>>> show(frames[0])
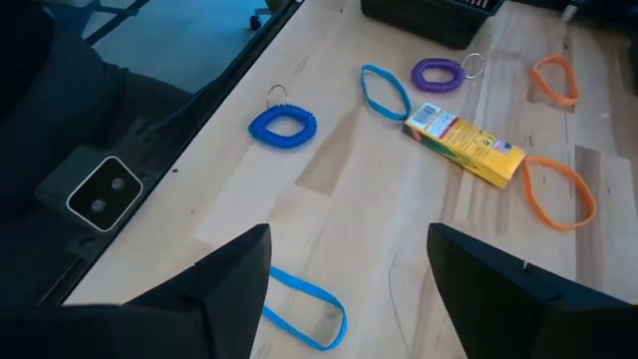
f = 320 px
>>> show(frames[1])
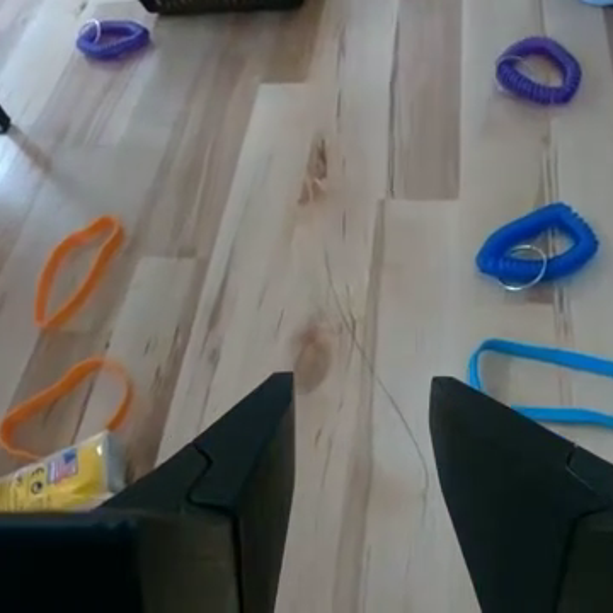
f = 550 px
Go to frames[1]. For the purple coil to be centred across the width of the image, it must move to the left.
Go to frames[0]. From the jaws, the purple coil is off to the right as seen in the photo.
